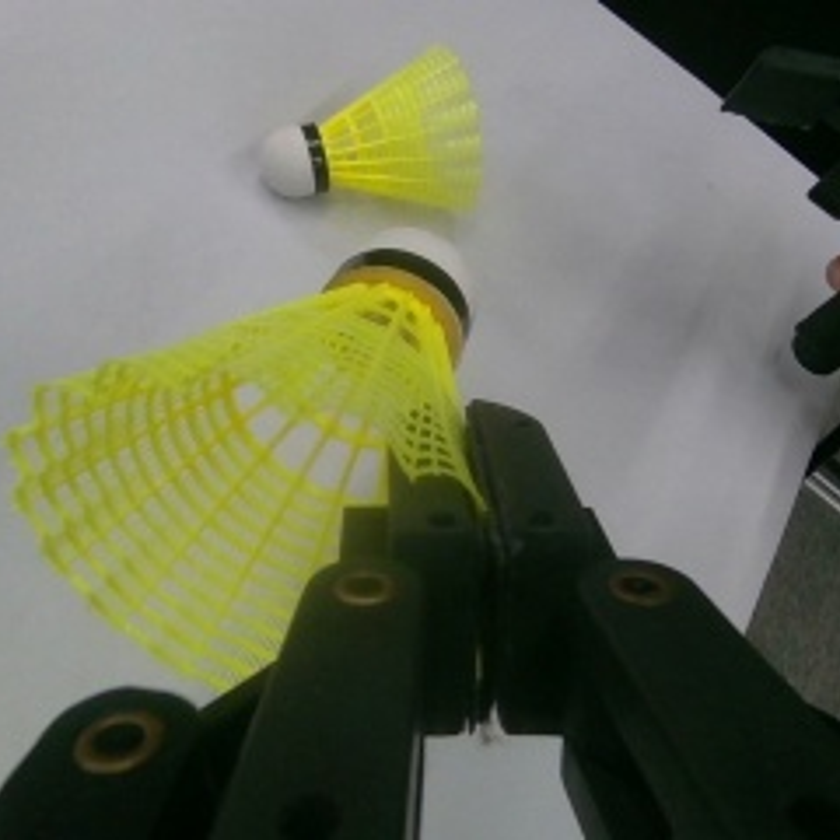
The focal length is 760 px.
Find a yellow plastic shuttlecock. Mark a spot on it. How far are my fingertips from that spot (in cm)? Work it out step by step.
Where the fingertips would meet: pixel (450, 470), depth ≈ 11.4 cm
Yellow plastic shuttlecock: pixel (397, 148), depth ≈ 29.2 cm
Ahead = object depth - fingertip depth = 29.2 - 11.4 = 17.8 cm
Right of the fingertips ≈ -0.5 cm
Down from the fingertips ≈ -11.2 cm
Total distance = √(ahead² + right² + down²) = √(17.8² + (-0.5)² + (-11.2)²) = 21.0 cm
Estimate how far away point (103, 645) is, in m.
0.211
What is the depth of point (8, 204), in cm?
26.2
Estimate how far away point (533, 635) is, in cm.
7.7
